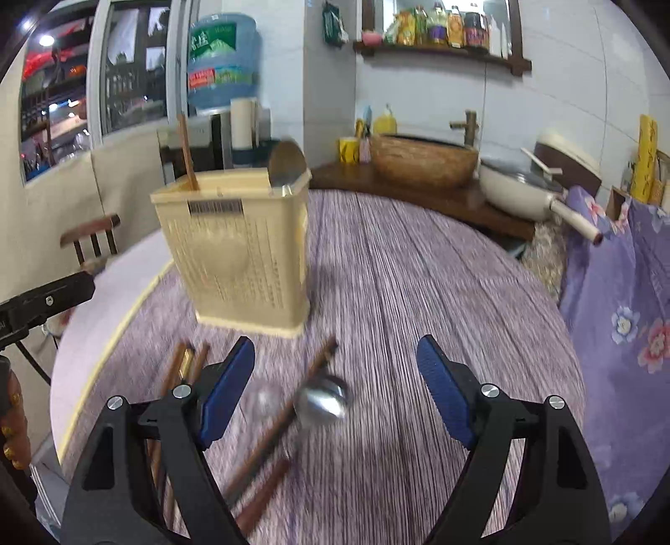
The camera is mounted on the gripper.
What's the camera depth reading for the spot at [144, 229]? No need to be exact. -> 824 millimetres
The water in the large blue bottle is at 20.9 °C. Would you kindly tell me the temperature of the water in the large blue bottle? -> The water in the large blue bottle is at 20.9 °C.
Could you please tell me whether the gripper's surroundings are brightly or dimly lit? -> The scene is brightly lit.
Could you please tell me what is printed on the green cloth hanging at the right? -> The cloth is purple, with flowers on it.
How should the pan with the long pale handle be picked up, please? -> By its handle, keeping it level.
